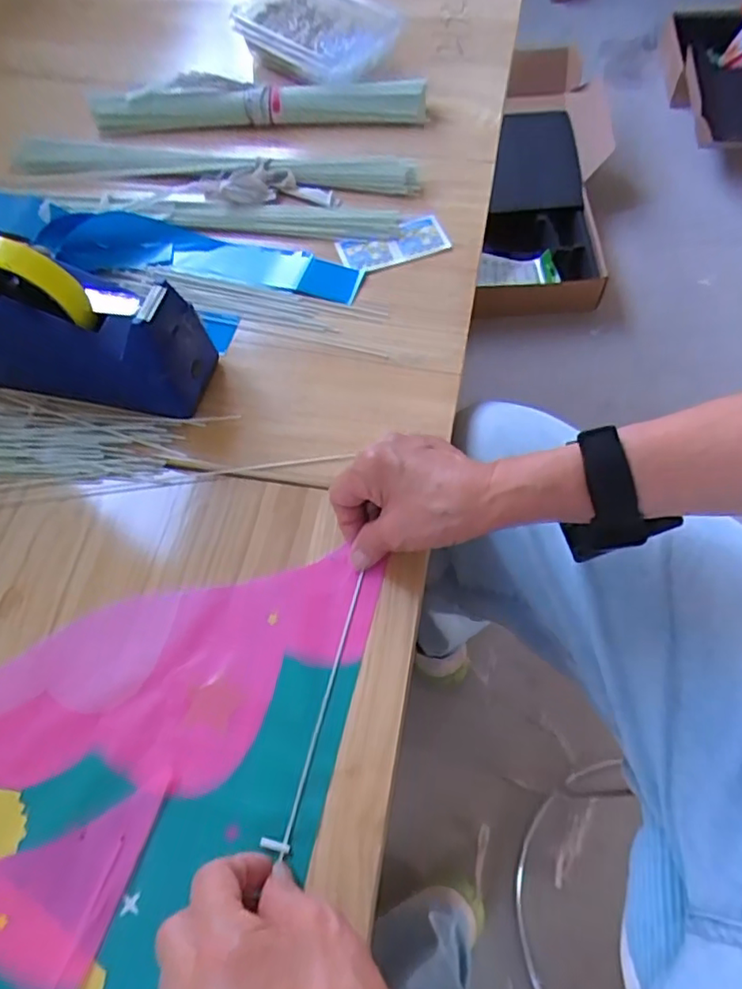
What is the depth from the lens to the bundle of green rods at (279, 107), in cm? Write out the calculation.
Edge pixels: (91, 107), (427, 97)
Real size across the view ≈ 35.2 cm
Apparent size = √((427 - 91)² + (107 - 97)²) = 336 px
Focal length ≈ 620 px
Depth = focal length · real size / apparent size = 620 · 35.2 / 336 = 65.0 cm
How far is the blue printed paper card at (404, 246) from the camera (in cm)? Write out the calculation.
Edge pixels: (341, 262), (444, 230)
Real size across the view ≈ 10.1 cm
Apparent size = √((444 - 341)² + (262 - 230)²) = 108 px
Depth = focal length · real size / apparent size = 620 · 10.1 / 108 = 58.0 cm
